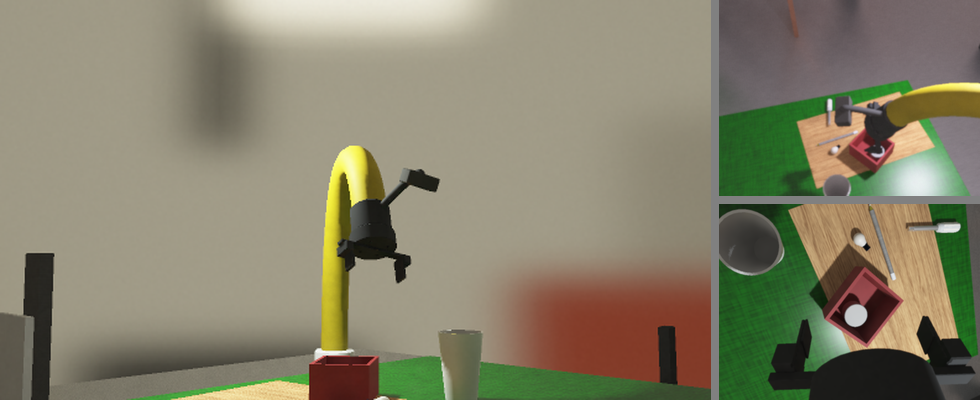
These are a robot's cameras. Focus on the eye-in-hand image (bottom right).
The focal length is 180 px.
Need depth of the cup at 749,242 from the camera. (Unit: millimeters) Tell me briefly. The cup at 749,242 sits 275 mm from the camera.
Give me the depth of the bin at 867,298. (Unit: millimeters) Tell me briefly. The bin at 867,298 is at a depth of 360 mm.
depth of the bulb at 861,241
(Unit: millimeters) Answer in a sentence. Looking through the camera, the bulb at 861,241 is about 316 mm away.
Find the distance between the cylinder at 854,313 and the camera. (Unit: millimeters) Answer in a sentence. The distance between the lens and the cylinder at 854,313 is 327 mm.
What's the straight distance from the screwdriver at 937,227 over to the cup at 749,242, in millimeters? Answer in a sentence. The actual distance between the screwdriver at 937,227 and the cup at 749,242 is close to 344 mm.
